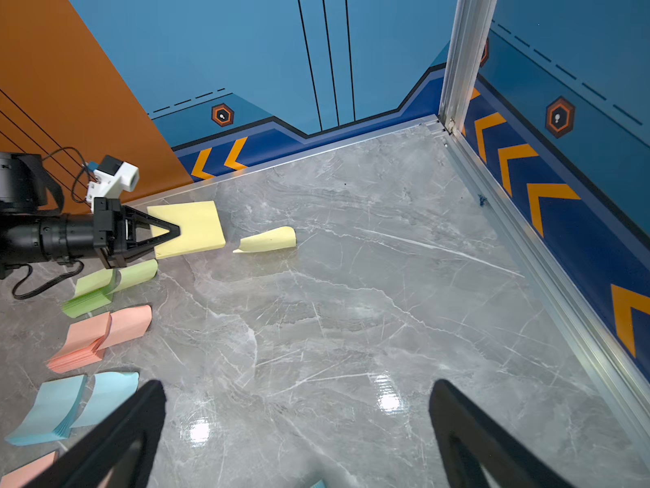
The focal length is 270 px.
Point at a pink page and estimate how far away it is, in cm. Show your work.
Pixel: (131, 321)
Endpoints: (119, 310), (128, 340)
Size in the image = √((128 - 119)² + (340 - 310)²) = 31 px
Physical size ≈ 5.5 cm
Distance = focal length × physical size / size in the image = 270 × 5.5 / 31 = 47.9 cm
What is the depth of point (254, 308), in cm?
42.2
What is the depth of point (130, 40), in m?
0.435
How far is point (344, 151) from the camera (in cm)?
56.6
